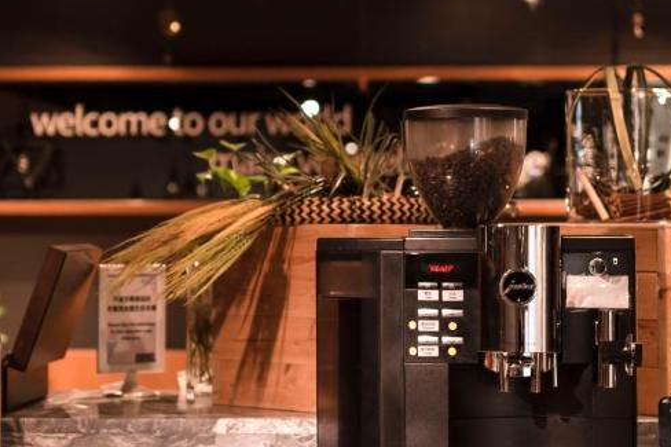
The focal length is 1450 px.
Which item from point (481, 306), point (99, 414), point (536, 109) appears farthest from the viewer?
point (536, 109)

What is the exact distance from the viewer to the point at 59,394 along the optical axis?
2.54 m

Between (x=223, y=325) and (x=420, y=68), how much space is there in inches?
149

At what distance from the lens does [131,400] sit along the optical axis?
7.88ft

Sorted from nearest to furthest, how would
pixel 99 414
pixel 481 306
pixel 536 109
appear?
1. pixel 481 306
2. pixel 99 414
3. pixel 536 109

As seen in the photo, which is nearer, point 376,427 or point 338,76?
point 376,427

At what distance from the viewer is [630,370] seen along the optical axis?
1.76m

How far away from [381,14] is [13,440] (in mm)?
4171

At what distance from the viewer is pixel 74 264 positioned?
2266mm

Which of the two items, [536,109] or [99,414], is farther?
[536,109]

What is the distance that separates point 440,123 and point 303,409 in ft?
1.73

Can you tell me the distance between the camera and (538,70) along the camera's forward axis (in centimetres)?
586

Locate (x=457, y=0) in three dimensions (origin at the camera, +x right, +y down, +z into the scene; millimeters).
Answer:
(507, -927, 6056)

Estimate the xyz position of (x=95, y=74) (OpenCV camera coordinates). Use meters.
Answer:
(-0.98, -0.61, 5.98)

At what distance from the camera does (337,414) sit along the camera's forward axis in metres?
1.90

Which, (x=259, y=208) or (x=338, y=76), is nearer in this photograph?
(x=259, y=208)

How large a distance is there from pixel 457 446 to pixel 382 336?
17cm

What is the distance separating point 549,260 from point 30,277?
15.3 feet

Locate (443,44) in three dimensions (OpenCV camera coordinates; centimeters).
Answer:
(45, -74, 603)

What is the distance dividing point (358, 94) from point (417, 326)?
4169mm

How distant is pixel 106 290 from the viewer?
2356 mm

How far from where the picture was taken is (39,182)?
19.7 ft

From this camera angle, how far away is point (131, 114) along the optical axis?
236 inches
